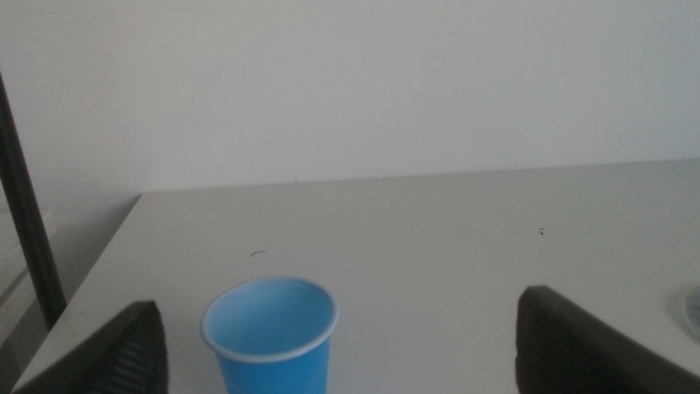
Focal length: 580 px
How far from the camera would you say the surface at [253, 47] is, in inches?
I'd say 23.5 in.
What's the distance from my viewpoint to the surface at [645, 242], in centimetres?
Approximately 52.8 cm.
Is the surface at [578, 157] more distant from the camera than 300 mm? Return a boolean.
true
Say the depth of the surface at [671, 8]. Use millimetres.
Close to 599 mm.
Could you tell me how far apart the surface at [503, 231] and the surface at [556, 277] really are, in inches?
Close to 3.2 in.
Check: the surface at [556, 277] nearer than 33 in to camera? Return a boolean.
true
